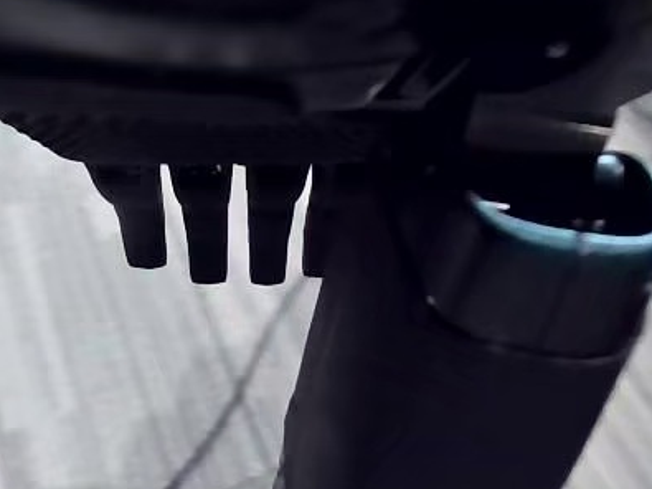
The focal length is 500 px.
Which has more distance from the camera: the surface at x=23, y=182 or the surface at x=624, y=161? -> The surface at x=23, y=182.
What's the depth to the surface at x=396, y=352? -> 73 mm.
Q: distance between the surface at x=396, y=352 and the surface at x=137, y=306? -> 633 mm.
How much greater is the camera distance to the surface at x=137, y=306 than to the surface at x=155, y=124? -> 581 mm.
Please report the distance between the lens and the surface at x=415, y=314. -> 70 mm.
The surface at x=494, y=440 is how far from the camera? -> 75 mm.
Distance from the surface at x=23, y=182 to the surface at x=494, y=440? -> 824 mm.
What distance is there between the surface at x=624, y=161 and the surface at x=155, y=124? -> 61 mm.
